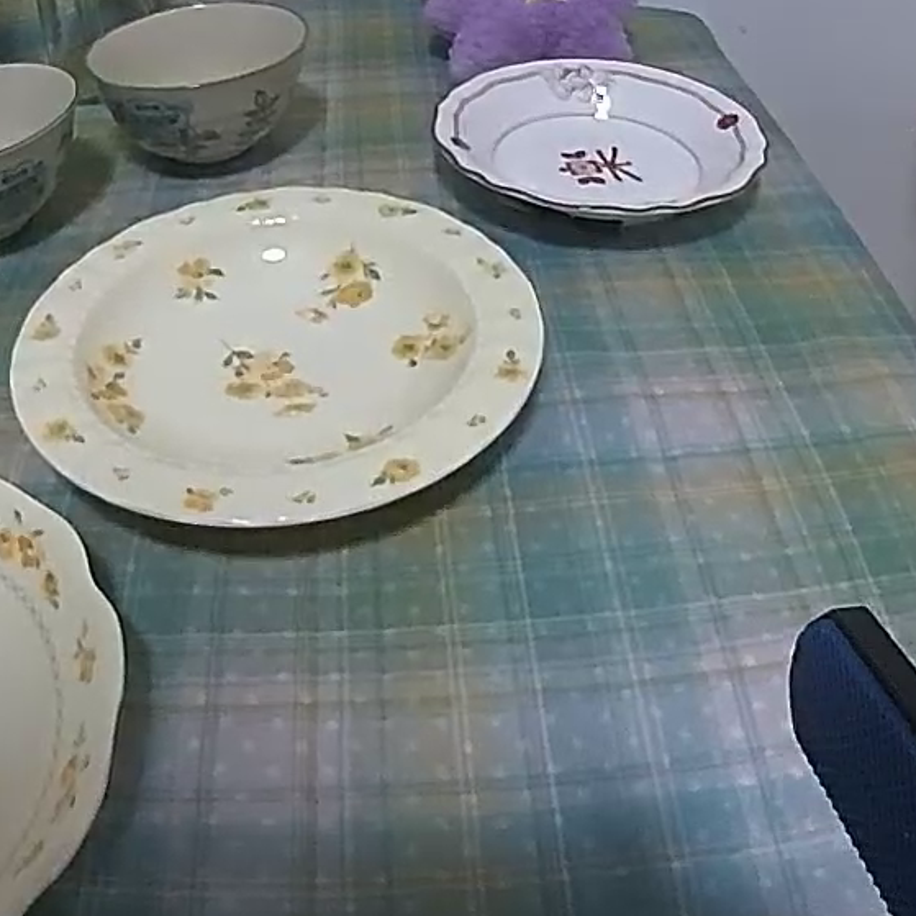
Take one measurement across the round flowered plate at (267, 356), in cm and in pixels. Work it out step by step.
True span ≈ 20.2 cm
Edge pixels: (12, 358), (539, 358)
Apparent span = 539 - 12 = 527 px
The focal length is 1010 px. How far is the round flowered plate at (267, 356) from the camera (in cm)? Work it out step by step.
Distance from the camera = focal length × true span / apparent span = 1010 × 20.2 / 527 = 38.7 cm
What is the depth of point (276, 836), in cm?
25.6
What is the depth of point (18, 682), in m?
0.283
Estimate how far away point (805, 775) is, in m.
0.259
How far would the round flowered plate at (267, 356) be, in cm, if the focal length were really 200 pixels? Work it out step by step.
Distance from the camera = focal length × true span / apparent span = 200 × 20.2 / 527 = 7.7 cm
